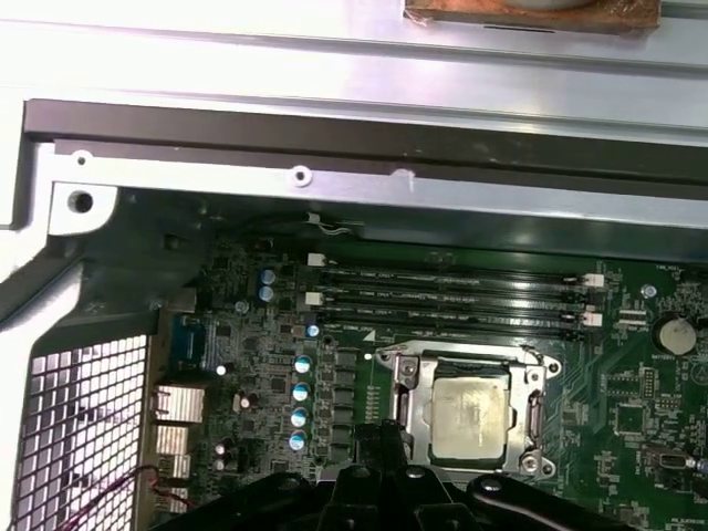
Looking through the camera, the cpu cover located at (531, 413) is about 9 inches away.
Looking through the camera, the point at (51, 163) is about 4 inches away.
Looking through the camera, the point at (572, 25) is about 11 inches away.
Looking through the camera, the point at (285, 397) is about 10 inches away.
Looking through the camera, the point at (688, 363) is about 10 inches away.
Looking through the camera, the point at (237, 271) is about 10 inches away.
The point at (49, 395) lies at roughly 6 inches from the camera.
